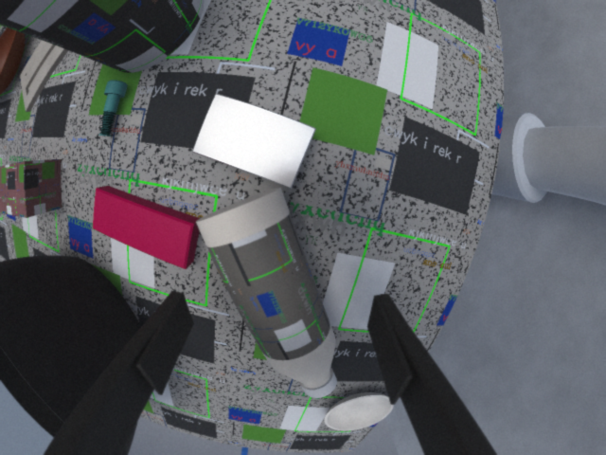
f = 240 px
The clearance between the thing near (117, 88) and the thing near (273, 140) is 84 millimetres.
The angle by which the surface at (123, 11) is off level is 89°.
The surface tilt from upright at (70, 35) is 1°.
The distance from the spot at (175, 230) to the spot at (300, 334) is 104 millimetres.
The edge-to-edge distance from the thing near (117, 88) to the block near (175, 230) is 40 millimetres.
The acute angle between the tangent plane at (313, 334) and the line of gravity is 51°.
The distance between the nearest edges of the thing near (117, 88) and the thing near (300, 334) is 110 millimetres.
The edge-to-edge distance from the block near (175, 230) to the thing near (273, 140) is 43 millimetres.
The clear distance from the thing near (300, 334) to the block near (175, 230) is 11 millimetres.
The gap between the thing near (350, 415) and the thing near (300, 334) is 53 millimetres.
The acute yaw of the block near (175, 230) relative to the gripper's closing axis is 19°.
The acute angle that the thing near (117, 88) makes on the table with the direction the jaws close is 76°.
